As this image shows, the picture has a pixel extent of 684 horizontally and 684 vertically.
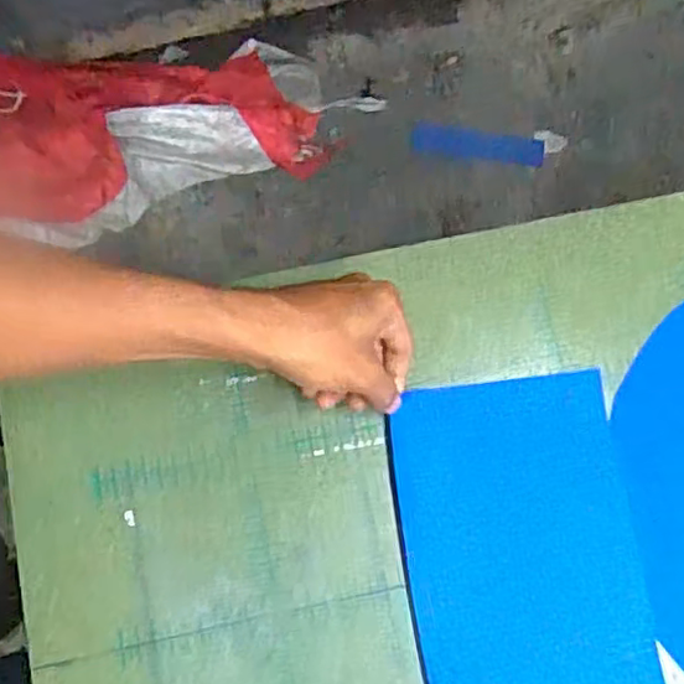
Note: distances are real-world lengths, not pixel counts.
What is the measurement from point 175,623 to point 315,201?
104.8cm

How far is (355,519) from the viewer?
47.3 centimetres

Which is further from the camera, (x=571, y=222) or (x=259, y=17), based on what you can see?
(x=259, y=17)

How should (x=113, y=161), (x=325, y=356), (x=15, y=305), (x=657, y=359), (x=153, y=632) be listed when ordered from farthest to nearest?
1. (x=113, y=161)
2. (x=657, y=359)
3. (x=153, y=632)
4. (x=325, y=356)
5. (x=15, y=305)

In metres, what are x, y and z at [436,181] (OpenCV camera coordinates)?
(0.190, -0.320, 1.469)

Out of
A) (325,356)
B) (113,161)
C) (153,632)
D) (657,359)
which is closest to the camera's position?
(325,356)

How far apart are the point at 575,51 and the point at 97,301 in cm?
156.7

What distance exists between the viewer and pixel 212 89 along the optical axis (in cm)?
138.3

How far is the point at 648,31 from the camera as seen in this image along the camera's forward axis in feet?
5.271

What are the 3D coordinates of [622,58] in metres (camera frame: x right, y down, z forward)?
(0.625, -0.629, 1.635)

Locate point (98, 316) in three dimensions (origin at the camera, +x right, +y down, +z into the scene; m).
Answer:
(-0.118, -0.012, 0.358)

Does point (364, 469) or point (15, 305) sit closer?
point (15, 305)

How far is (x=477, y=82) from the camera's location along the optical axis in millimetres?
1726

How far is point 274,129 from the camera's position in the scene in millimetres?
1411

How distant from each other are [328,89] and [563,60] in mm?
596

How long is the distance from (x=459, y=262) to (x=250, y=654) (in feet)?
0.968

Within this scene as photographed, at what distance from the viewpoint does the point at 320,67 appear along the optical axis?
141.7 cm

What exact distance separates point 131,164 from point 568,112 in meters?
0.993

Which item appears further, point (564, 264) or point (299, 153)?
point (299, 153)

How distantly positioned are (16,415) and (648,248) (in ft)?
1.458

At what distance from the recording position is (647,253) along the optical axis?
1.690 ft

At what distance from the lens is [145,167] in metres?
1.361

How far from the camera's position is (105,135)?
1348 mm
